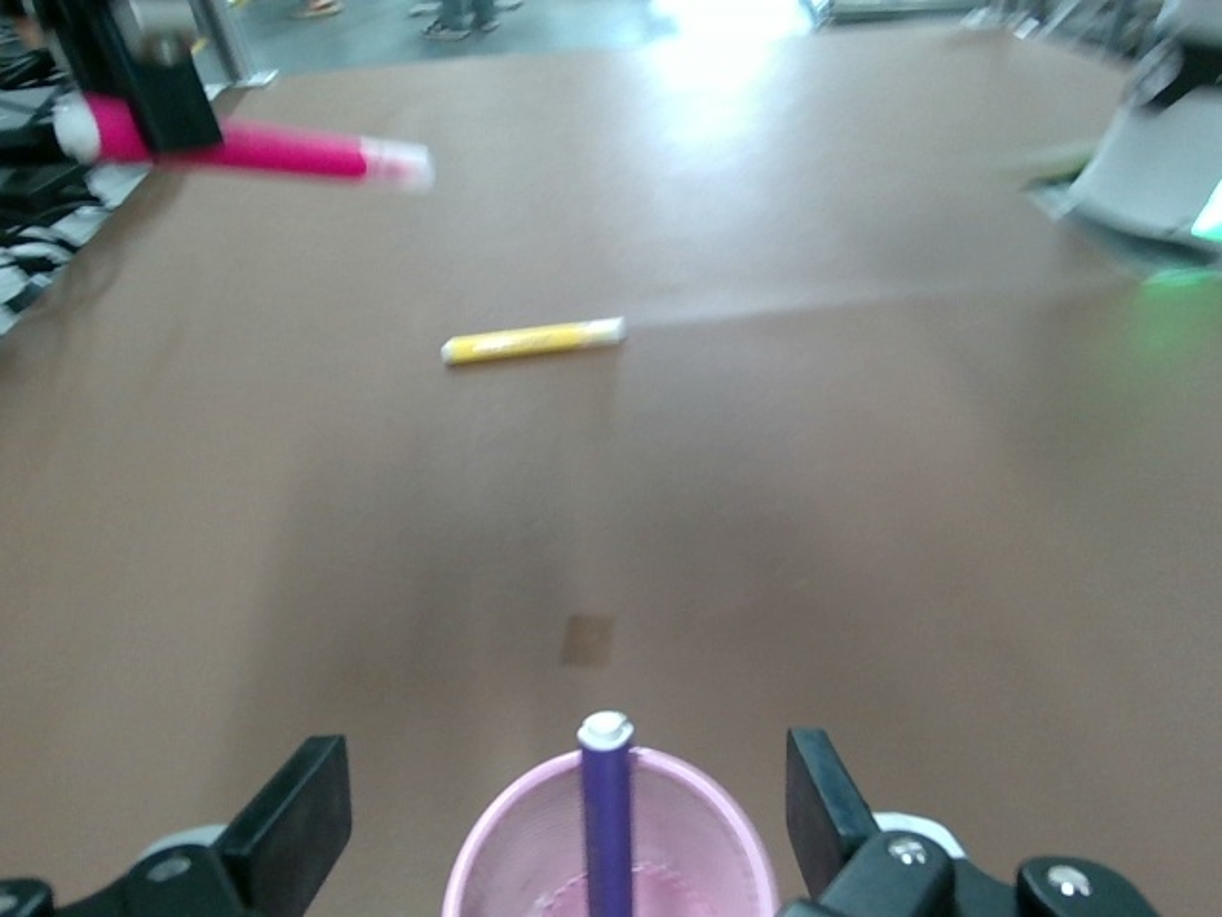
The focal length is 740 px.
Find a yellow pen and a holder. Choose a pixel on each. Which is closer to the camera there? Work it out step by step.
Yellow pen: at (535, 342), depth ≈ 56.0 cm
Holder: at (516, 872), depth ≈ 22.5 cm
Compare the depths: 22.5 < 56.0
Closer to the camera: holder
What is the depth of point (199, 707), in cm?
35.7
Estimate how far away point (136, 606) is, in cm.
40.4
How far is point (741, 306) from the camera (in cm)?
59.4
